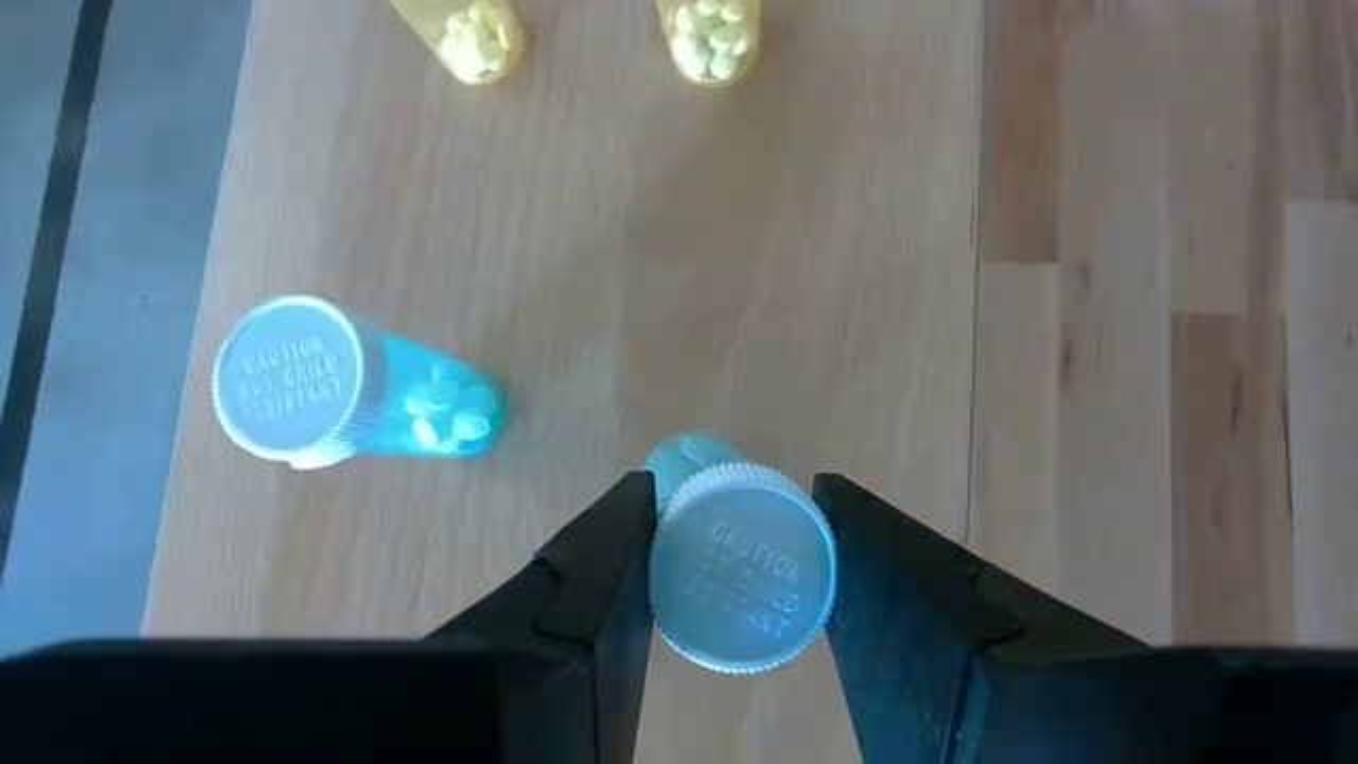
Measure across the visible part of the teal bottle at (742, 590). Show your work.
Real size ≈ 2.7 cm
Edges: (740, 456), (744, 672)
Size in the image = sqrt((744 - 740)^2 + (672 - 456)^2) = 216 px
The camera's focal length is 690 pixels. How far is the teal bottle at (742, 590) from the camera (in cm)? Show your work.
Depth = focal length * real size / size in the image = 690 * 2.7 / 216 = 8.6 cm
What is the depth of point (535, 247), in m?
0.168
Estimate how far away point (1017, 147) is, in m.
0.299
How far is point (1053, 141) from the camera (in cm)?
29.7
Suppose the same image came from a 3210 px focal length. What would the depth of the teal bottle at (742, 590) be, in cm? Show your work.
Depth = focal length * real size / size in the image = 3210 * 2.7 / 216 = 40.1 cm
